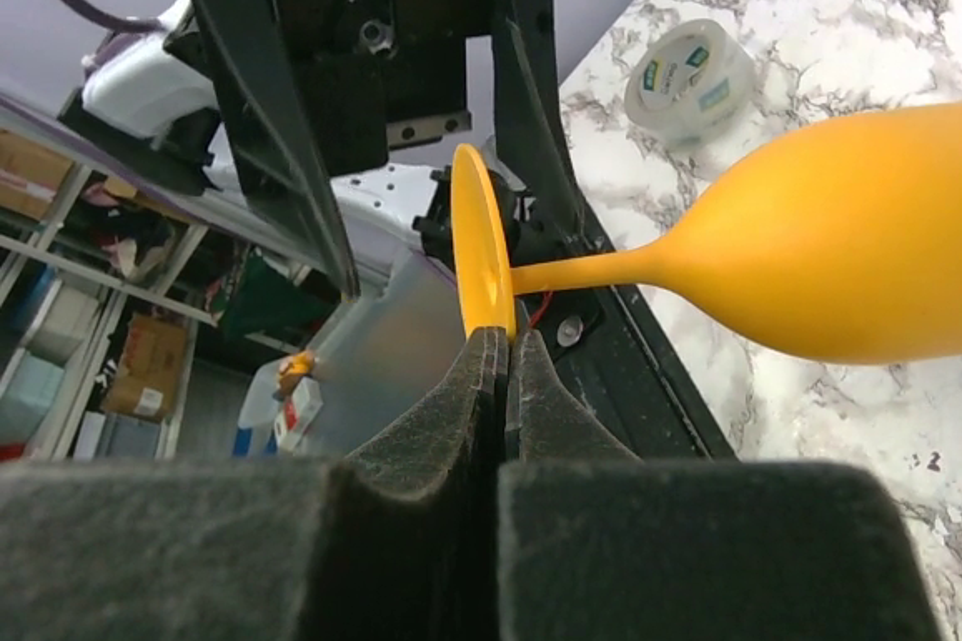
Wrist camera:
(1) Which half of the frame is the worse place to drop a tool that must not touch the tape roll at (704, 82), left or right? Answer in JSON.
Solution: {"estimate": "right"}
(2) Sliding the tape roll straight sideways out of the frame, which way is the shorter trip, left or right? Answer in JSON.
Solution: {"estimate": "right"}
